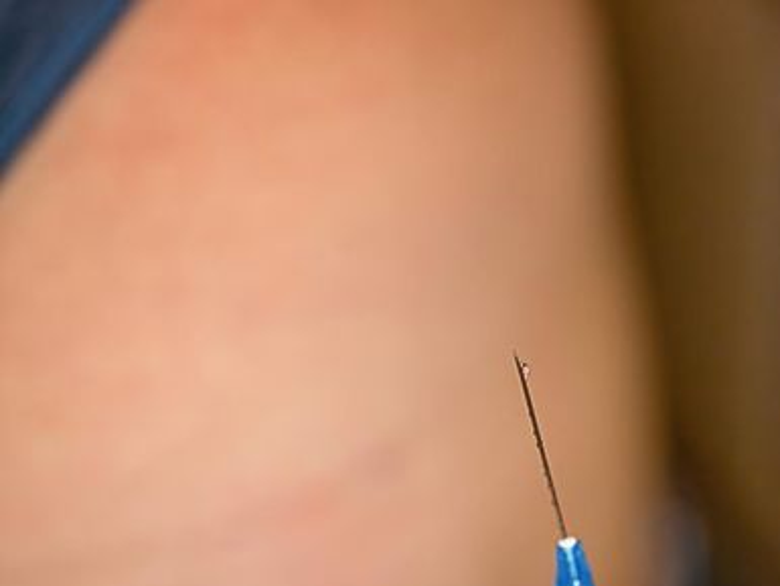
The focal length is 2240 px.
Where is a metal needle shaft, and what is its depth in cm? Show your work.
Pixel: (539, 443)
Opposite edges: (515, 353), (566, 538)
Size in the image = sqrt((566 - 515)^2 + (538 - 353)^2) = 192 px
Real size ≈ 2.7 cm
Distance = focal length * real size / size in the image = 2240 * 2.7 / 192 = 31.5 cm
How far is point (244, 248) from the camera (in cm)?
28.9
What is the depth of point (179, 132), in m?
0.282
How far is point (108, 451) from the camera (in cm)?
29.4
